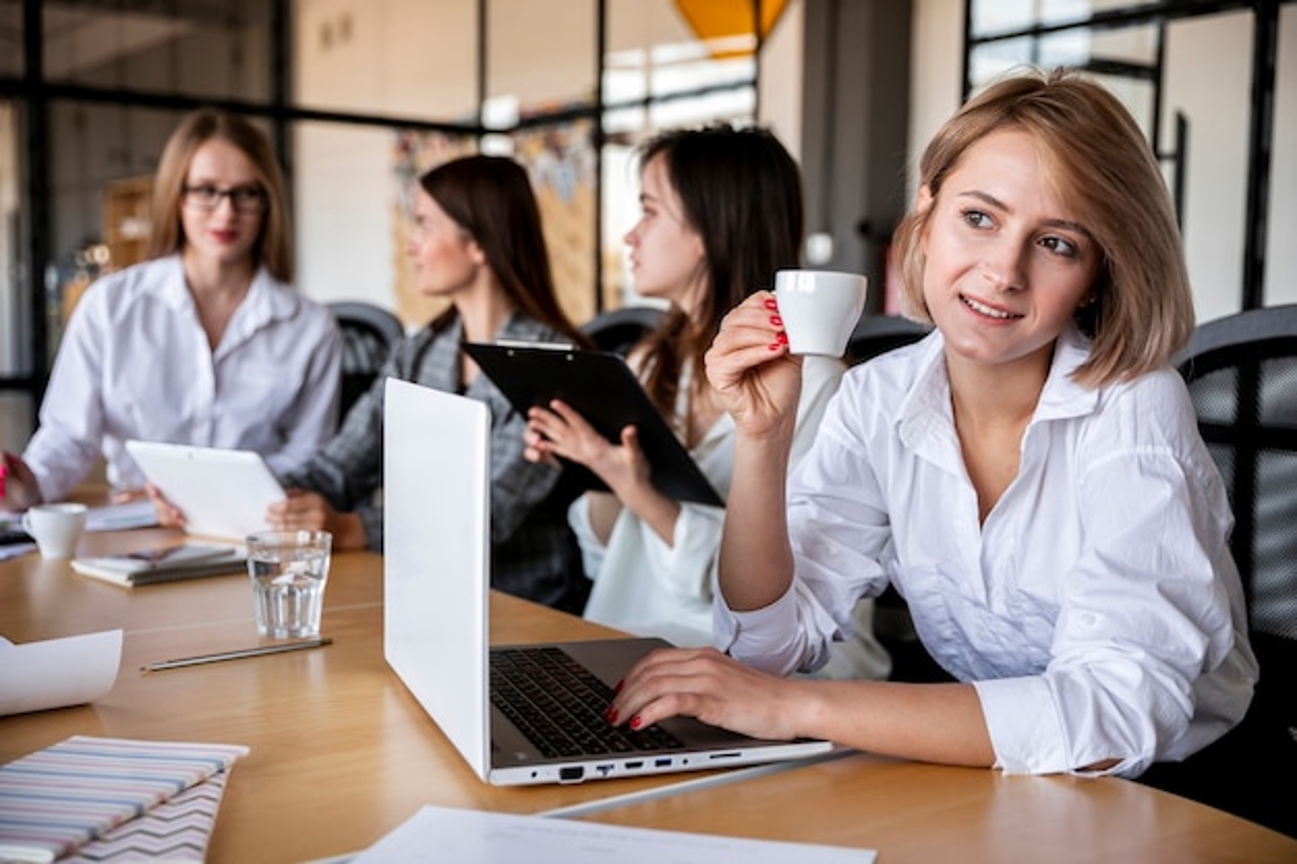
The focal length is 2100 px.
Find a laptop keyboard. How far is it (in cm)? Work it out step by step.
Location: (562, 705)
Edges: (492, 666), (680, 749)
Span in the image = √((680 − 492)² + (749 − 666)²) = 206 px
Actual span ≈ 15.7 cm
Depth = focal length × actual span ÷ span in the image = 2100 × 15.7 ÷ 206 = 160.0 cm
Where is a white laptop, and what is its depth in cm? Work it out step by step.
Location: (463, 624)
Edges: (388, 380), (624, 773)
Span in the image = √((624 − 388)² + (773 − 380)²) = 458 px
Actual span ≈ 32.9 cm
Depth = focal length × actual span ÷ span in the image = 2100 × 32.9 ÷ 458 = 150.9 cm
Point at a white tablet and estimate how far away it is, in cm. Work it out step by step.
Location: (210, 485)
Edges: (127, 448), (266, 506)
Span in the image = √((266 − 127)² + (506 − 448)²) = 151 px
Actual span ≈ 16.2 cm
Depth = focal length × actual span ÷ span in the image = 2100 × 16.2 ÷ 151 = 225.3 cm
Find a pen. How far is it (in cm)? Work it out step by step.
Location: (237, 653)
Edges: (139, 668), (332, 641)
Span in the image = √((332 − 139)² + (668 − 641)²) = 195 px
Actual span ≈ 16.6 cm
Depth = focal length × actual span ÷ span in the image = 2100 × 16.6 ÷ 195 = 178.8 cm
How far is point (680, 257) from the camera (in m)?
2.431
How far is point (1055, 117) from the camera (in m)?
1.683
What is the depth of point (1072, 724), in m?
1.512
